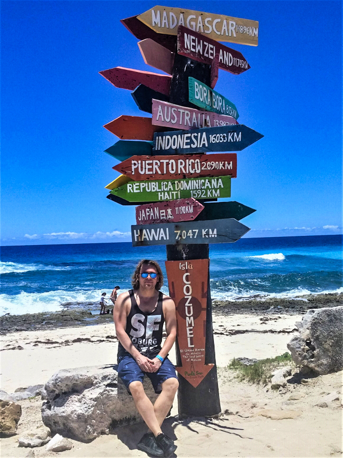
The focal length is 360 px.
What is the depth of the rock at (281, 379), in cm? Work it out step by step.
Edge pixels: (283, 367), (283, 387)
Real size ≈ 29.4 cm
Size in pixels = 387 − 367 = 20 px
Distance from the camera = focal length × real size ÷ size in pixels = 360 × 29.4 ÷ 20 = 529.2 cm
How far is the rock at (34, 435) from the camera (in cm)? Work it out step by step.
Edge pixels: (18, 444), (50, 432)
Real size ≈ 35.3 cm
Size in pixels = √((50 − 18)² + (444 − 432)²) = 34 px
Distance from the camera = focal length × real size ÷ size in pixels = 360 × 35.3 ÷ 34 = 373.8 cm
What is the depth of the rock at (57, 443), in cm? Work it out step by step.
Edge pixels: (46, 445), (72, 445)
Real size ≈ 25.3 cm
Size in pixels = 72 − 46 = 26 px
Distance from the camera = focal length × real size ÷ size in pixels = 360 × 25.3 ÷ 26 = 350.3 cm
